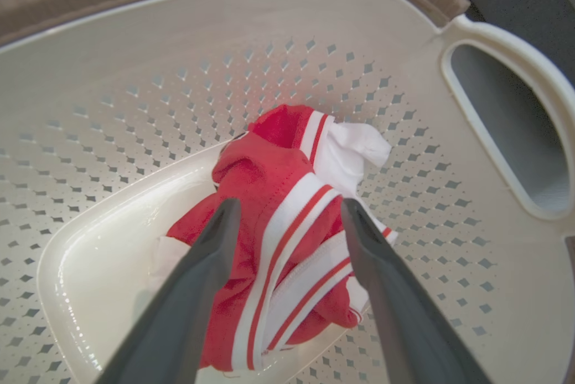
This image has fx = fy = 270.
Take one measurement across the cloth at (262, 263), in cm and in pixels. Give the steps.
Actual span ≈ 15.6 cm
Opposite edges: (247, 368), (285, 106)
Span in the image = sqrt((285 - 247)^2 + (368 - 106)^2) = 265 px
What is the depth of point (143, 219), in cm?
21.1
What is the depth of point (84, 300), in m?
0.19
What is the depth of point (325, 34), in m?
0.15
